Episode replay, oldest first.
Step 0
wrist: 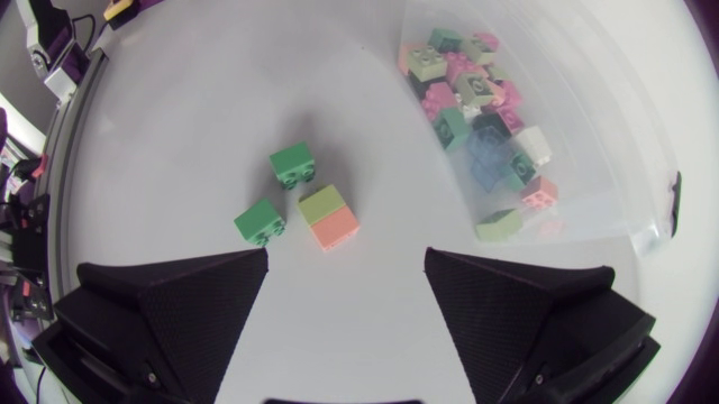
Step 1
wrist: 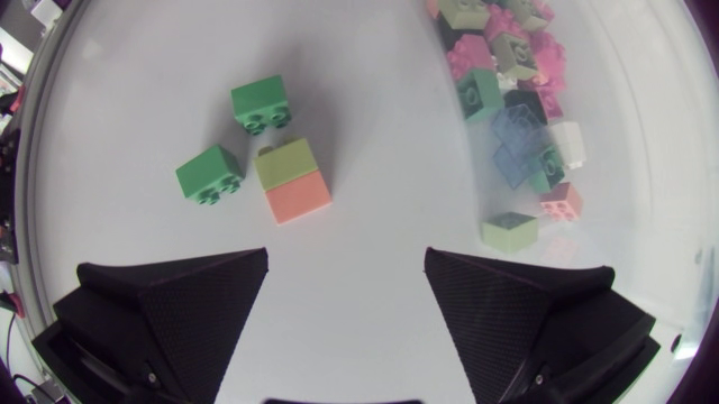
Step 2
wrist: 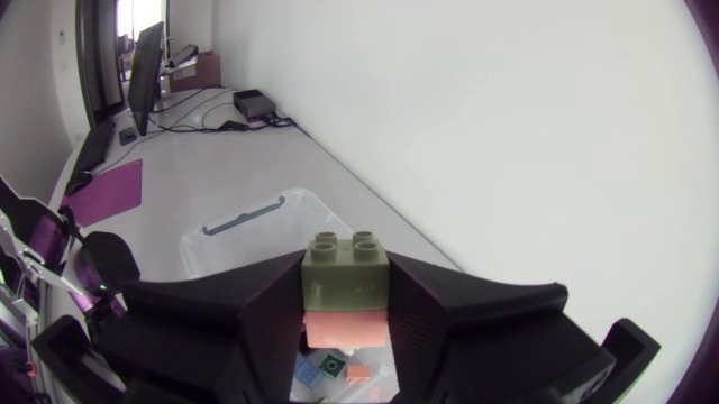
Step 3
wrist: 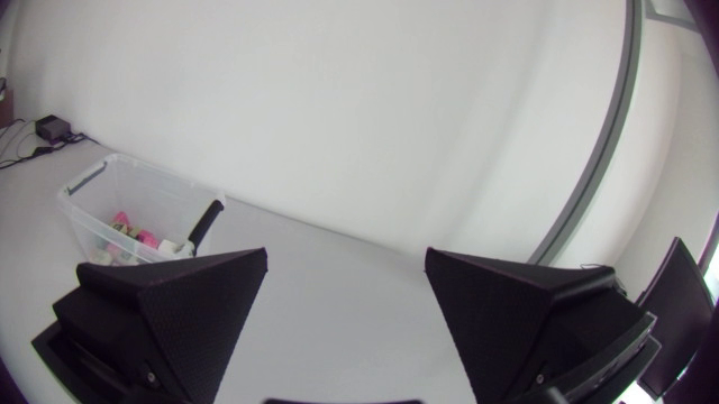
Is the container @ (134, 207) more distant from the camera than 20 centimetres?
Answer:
Yes.
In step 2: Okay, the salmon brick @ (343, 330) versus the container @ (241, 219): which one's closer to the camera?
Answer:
The salmon brick is closer to the camera.
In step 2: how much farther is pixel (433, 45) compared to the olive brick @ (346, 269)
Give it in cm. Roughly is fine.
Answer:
About 32 centimetres further away.
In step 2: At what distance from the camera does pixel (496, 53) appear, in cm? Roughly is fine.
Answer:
I'd say 32 centimetres.
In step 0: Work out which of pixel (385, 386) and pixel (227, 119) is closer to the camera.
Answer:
Pixel (385, 386) is closer.
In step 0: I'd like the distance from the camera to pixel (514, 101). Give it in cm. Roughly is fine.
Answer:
The camera is 12 centimetres from pixel (514, 101).
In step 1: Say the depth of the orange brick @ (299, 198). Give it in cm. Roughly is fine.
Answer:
It's roughly 13 centimetres from the lens.
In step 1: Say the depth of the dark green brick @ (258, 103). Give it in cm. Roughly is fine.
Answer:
That's 13 centimetres.
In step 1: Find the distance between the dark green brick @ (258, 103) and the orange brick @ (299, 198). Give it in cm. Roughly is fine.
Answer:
6 centimetres
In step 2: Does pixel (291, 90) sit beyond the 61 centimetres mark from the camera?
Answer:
Yes.
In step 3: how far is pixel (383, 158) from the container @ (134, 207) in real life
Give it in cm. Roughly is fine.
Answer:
Estimated: 60 centimetres.
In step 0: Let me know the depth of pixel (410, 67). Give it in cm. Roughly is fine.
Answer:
The camera is 24 centimetres from pixel (410, 67).
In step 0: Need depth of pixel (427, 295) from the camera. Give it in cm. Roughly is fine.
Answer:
It's about 20 centimetres away.
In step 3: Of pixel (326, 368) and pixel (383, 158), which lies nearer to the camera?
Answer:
Pretty sure it's pixel (326, 368).
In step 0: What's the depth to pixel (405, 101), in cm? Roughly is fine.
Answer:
26 centimetres.
